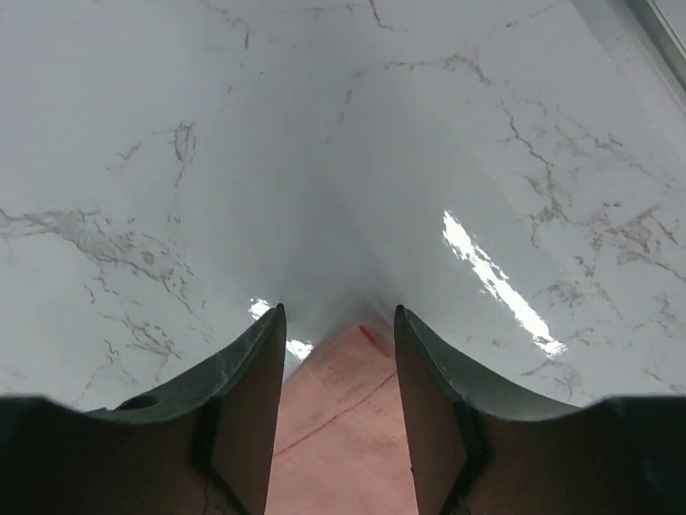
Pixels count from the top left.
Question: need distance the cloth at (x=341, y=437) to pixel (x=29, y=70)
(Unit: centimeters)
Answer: 16.6

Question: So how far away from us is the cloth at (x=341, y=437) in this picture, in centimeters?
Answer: 16.8

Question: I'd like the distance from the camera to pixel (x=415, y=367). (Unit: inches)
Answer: 4.3

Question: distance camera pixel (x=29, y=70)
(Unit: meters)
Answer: 0.137

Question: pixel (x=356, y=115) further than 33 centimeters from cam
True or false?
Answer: false

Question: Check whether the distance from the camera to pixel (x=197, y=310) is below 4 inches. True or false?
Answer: false

